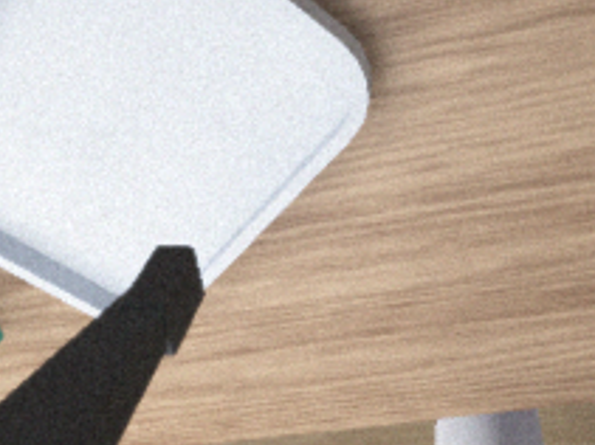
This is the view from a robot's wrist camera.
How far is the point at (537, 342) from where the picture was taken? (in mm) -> 375 millimetres
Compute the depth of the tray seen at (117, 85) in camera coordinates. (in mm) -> 316 millimetres
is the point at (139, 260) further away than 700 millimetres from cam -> no
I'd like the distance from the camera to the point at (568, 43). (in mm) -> 248 millimetres
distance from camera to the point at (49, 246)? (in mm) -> 399 millimetres
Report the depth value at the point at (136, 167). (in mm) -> 347 millimetres
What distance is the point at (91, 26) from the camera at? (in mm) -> 297 millimetres
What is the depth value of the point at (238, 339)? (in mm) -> 426 millimetres
